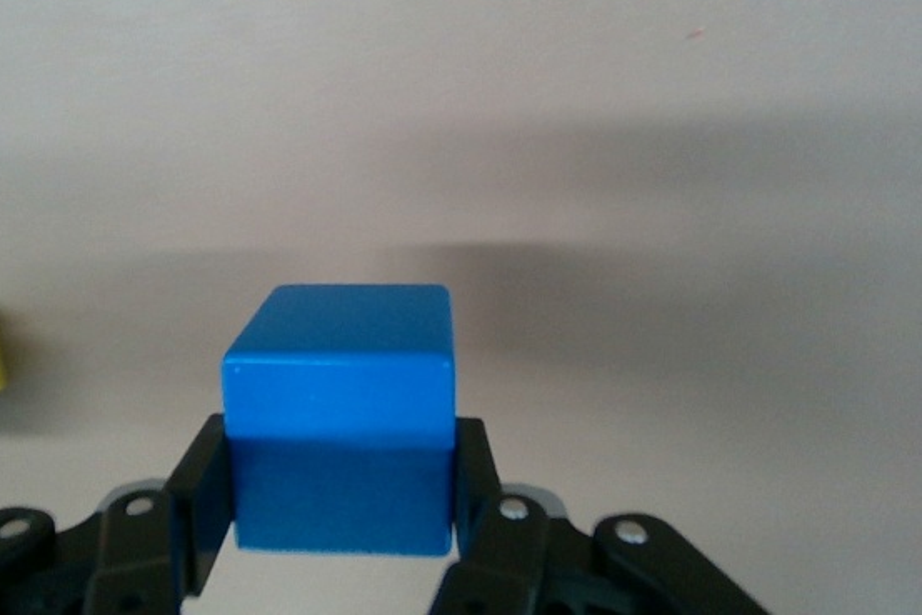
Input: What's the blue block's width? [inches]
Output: ~2.0 inches.
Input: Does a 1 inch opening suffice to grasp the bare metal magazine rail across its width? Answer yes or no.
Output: Not in the image.
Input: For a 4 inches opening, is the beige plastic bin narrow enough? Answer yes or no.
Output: Not found.
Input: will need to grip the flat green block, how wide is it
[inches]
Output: Not found.
